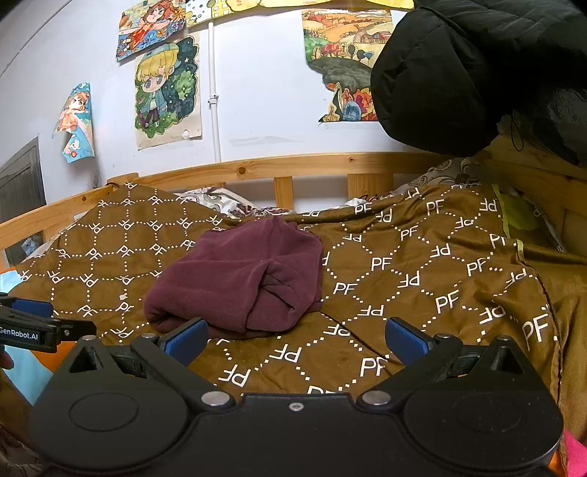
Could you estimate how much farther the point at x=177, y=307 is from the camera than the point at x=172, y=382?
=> 0.254 metres.
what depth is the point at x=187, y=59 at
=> 0.645 metres.
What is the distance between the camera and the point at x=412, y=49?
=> 0.325 metres.
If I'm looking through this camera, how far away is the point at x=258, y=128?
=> 0.711 metres.
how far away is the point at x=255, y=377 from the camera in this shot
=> 0.276 metres.
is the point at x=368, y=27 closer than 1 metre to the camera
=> Yes.
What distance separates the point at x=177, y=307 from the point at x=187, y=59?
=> 0.771 metres.
